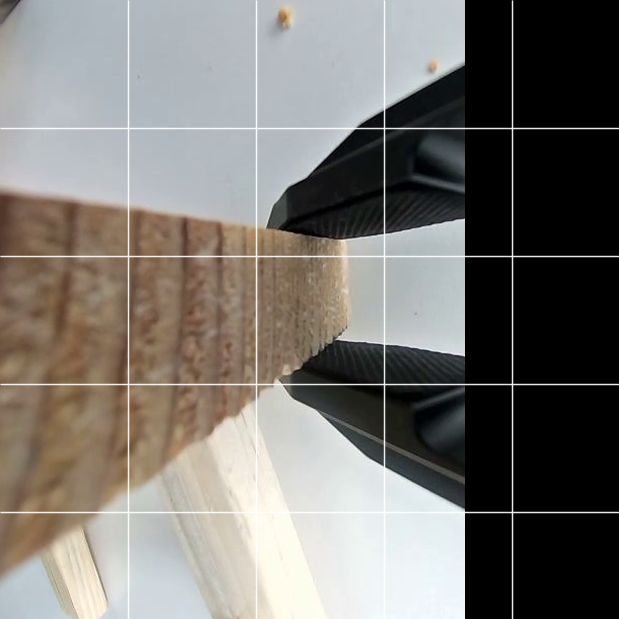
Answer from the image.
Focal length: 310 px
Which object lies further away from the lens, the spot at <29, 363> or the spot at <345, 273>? spot at <345, 273>
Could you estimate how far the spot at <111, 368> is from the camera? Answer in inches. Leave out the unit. 1.6
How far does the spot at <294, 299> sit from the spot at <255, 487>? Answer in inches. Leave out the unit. 3.0
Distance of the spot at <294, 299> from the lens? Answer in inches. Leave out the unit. 2.6
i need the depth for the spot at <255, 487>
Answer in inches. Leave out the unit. 4.2
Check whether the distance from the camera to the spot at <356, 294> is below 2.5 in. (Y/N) N.
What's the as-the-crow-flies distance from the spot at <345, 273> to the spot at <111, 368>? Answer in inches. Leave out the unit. 2.6
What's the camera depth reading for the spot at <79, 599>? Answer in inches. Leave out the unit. 8.0
